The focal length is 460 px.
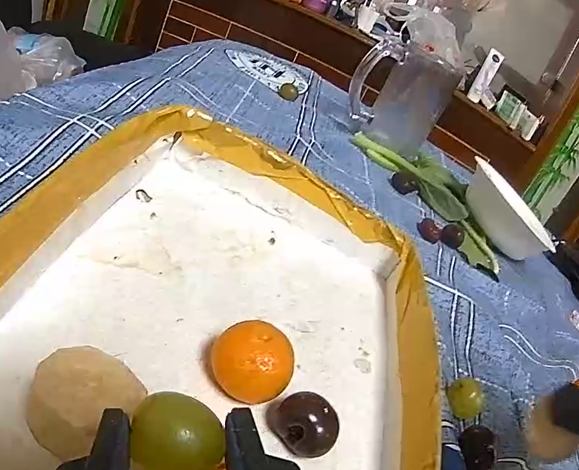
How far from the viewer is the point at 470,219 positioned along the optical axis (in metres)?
0.530

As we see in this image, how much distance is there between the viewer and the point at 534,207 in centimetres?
140.1

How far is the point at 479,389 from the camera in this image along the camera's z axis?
0.830 feet

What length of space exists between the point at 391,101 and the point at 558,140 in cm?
91.4

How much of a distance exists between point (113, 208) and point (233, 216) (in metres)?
0.078

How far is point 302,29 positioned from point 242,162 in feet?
3.182

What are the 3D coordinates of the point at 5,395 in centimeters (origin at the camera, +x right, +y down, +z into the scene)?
(-10.0, 5.6, 13.5)

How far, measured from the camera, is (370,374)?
0.796ft

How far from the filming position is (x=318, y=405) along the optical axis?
0.586 ft

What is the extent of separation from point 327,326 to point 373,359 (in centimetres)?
3.2

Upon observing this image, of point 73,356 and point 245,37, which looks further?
point 245,37

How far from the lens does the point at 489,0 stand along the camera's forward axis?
3.815ft

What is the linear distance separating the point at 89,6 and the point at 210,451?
162.6 centimetres

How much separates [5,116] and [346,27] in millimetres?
1033

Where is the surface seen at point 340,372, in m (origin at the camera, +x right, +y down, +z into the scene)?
(0.028, 0.070, 0.234)

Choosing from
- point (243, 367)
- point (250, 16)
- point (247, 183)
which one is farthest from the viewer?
point (250, 16)

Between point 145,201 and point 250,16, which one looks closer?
point 145,201

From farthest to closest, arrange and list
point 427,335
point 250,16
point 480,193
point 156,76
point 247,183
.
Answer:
1. point 250,16
2. point 480,193
3. point 156,76
4. point 247,183
5. point 427,335

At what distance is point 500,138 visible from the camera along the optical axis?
1.180 metres

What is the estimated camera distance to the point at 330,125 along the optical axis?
57.0 centimetres

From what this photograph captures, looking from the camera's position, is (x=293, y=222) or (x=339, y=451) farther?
(x=293, y=222)

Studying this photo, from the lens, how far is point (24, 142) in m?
0.247

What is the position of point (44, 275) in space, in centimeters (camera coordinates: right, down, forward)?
(-10.8, 1.6, 18.5)
